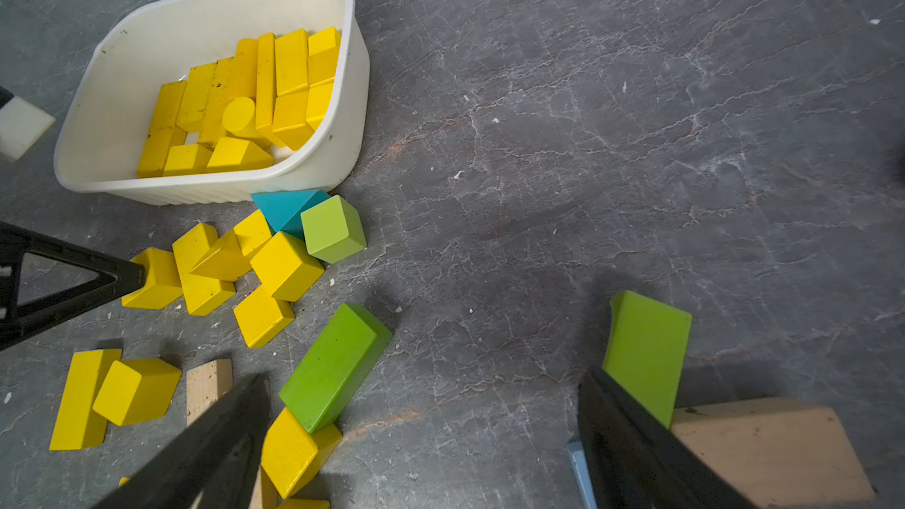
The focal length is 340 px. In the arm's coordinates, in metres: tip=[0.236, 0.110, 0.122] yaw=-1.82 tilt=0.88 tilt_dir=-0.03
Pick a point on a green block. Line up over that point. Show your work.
Green block: at (647, 354)
Going straight down, the gripper lands at: (470, 378)
Gap right in the image ≈ 0.086 m
Gap up in the image ≈ 0.012 m
Image right, in the arm's axes = (cos(yaw), sin(yaw)) = (cos(-1.82), sin(-1.82)) = (-0.247, -0.969)
Image up, in the arm's axes = (-sin(yaw), cos(yaw)) = (0.969, -0.247)
Move = gap right * image right + gap up * image up = 0.086 * (-0.247, -0.969) + 0.012 * (0.969, -0.247) = (-0.010, -0.086) m
Target = tip + move = (0.236, 0.110) + (-0.010, -0.086) = (0.226, 0.024) m
Distance to move = sqrt((-0.010)^2 + (-0.086)^2) = 0.087 m
Lined up before moving (within 0.02 m)? 0.087 >= 0.02, so no
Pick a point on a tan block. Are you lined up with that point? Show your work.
Tan block: at (772, 447)
Going straight down, the gripper lands at: (470, 378)
Gap right in the image ≈ 0.123 m
Gap up in the image ≈ -0.020 m
Image right, in the arm's axes = (cos(yaw), sin(yaw)) = (cos(-1.82), sin(-1.82)) = (-0.247, -0.969)
Image up, in the arm's axes = (-sin(yaw), cos(yaw)) = (0.969, -0.247)
Move = gap right * image right + gap up * image up = 0.123 * (-0.247, -0.969) + (-0.020) * (0.969, -0.247) = (-0.050, -0.114) m
Target = tip + move = (0.236, 0.110) + (-0.050, -0.114) = (0.186, -0.004) m
Distance to move = sqrt((-0.050)^2 + (-0.114)^2) = 0.124 m
Lined up (within 0.02 m)? 0.124 >= 0.02, so no
